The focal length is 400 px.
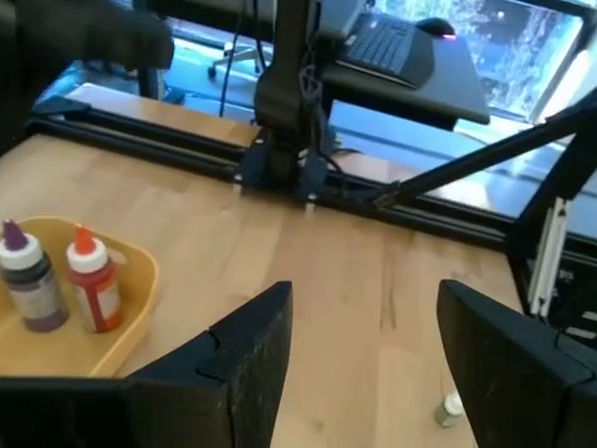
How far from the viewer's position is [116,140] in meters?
0.604

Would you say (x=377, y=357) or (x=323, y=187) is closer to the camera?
(x=377, y=357)

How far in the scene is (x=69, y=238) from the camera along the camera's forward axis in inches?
15.01

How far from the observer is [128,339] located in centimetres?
34.1

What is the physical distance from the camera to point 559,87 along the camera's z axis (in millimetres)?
3034

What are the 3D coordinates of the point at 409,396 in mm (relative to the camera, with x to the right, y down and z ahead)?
(110, 170, 389)

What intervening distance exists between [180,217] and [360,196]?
0.250 meters

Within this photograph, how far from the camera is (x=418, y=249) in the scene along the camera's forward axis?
55.9cm

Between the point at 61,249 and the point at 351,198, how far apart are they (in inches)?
14.22

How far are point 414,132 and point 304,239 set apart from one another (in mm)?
2361

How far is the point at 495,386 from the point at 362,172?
2.049 ft

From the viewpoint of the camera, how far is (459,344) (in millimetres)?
89

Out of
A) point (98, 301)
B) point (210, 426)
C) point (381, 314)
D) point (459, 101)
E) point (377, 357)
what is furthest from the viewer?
point (459, 101)

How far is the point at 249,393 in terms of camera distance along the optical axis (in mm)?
68

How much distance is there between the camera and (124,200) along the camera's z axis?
0.529m

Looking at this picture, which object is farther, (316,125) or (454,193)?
(454,193)

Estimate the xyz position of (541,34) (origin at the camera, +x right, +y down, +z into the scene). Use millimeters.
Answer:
(1841, -1437, 2952)

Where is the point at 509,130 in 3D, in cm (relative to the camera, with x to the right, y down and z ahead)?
(166.6, -74.2, 309.8)

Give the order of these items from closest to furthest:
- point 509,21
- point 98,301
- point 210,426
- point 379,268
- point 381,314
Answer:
point 210,426 < point 98,301 < point 381,314 < point 379,268 < point 509,21

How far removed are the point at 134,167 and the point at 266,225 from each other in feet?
0.703

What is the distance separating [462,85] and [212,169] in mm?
636

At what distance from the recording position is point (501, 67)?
314.0cm
